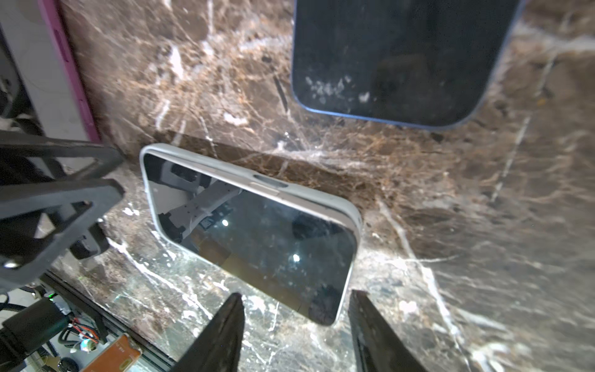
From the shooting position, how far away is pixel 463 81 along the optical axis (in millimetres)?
69

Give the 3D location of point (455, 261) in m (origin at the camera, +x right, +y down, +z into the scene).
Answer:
(0.073, 0.034, 0.096)

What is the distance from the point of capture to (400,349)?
6.2 cm

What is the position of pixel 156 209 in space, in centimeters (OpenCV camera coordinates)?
(-10.5, 1.8, 15.5)

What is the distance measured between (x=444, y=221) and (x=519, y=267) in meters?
0.03

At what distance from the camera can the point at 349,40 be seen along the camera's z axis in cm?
7.9

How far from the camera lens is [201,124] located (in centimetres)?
12.7

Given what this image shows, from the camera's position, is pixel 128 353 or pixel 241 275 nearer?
pixel 241 275

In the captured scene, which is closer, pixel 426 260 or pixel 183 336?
pixel 426 260

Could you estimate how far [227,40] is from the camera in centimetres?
10.3

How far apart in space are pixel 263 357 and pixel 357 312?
0.520 feet

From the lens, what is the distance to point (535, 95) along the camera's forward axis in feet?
0.23

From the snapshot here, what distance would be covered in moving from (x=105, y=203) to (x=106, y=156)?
0.04 metres

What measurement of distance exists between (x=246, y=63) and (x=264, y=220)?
0.08 meters

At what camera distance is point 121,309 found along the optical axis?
0.29 m

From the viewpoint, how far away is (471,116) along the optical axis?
0.254ft

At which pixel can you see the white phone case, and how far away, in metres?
(225, 172), 0.119 metres

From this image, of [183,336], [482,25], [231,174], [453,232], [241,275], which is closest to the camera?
[482,25]
